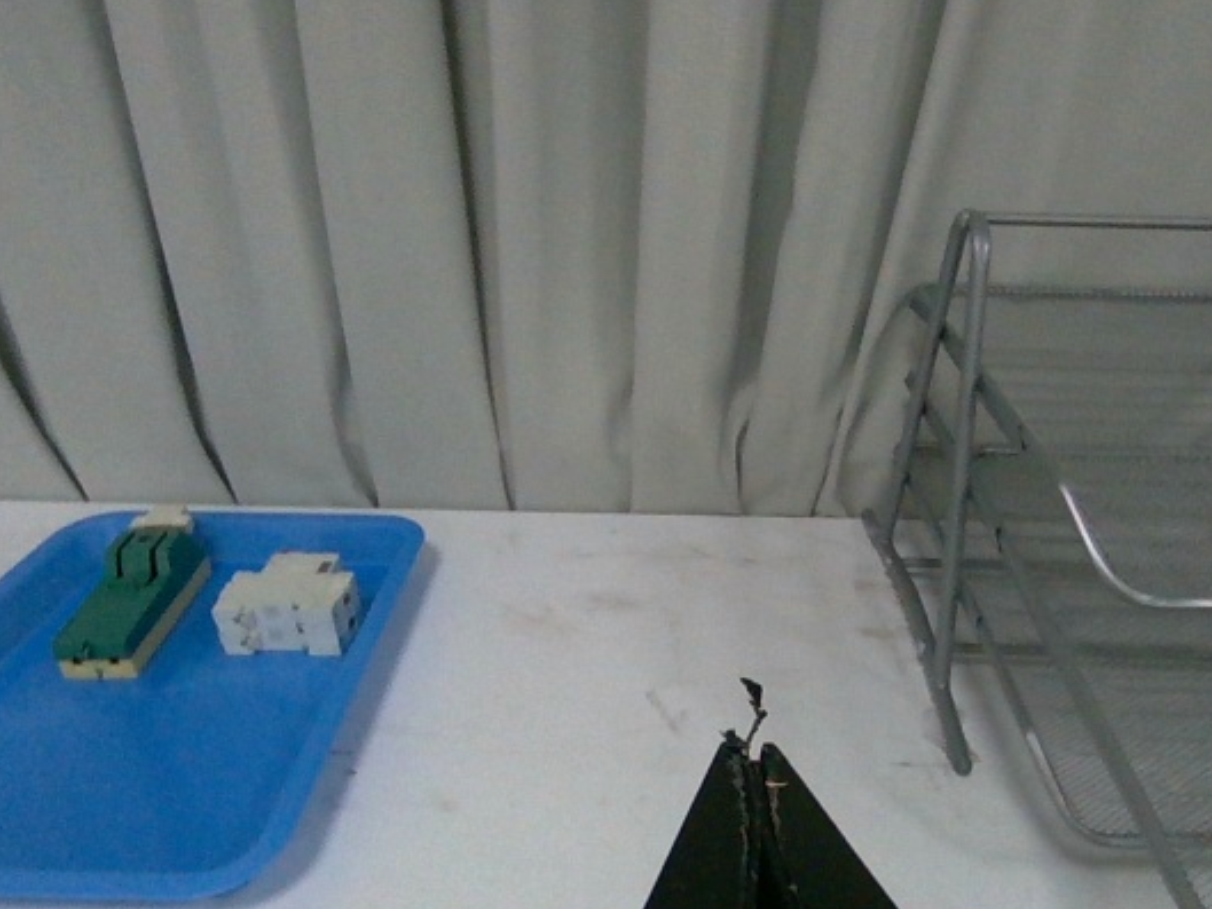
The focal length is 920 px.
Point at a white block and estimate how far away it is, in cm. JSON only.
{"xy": [287, 607], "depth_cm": 58.2}
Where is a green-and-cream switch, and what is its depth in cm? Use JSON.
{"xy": [131, 601], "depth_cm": 59.9}
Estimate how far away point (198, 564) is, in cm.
66.6
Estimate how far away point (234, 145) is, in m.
0.545
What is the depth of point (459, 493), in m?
0.701
